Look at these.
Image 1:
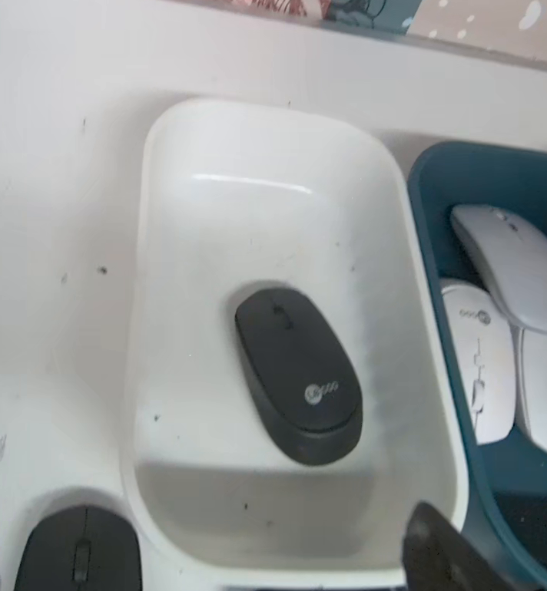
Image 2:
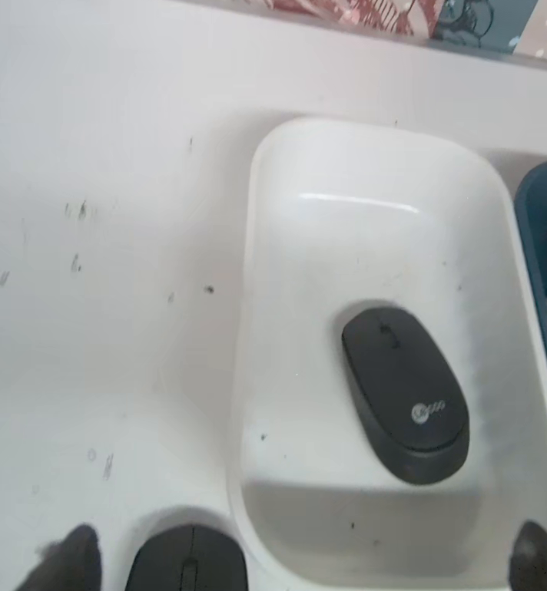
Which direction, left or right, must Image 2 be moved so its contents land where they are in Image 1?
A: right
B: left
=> B
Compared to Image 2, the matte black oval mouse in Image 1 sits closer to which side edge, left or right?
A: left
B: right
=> A
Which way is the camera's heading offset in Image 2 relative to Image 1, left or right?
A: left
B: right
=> A
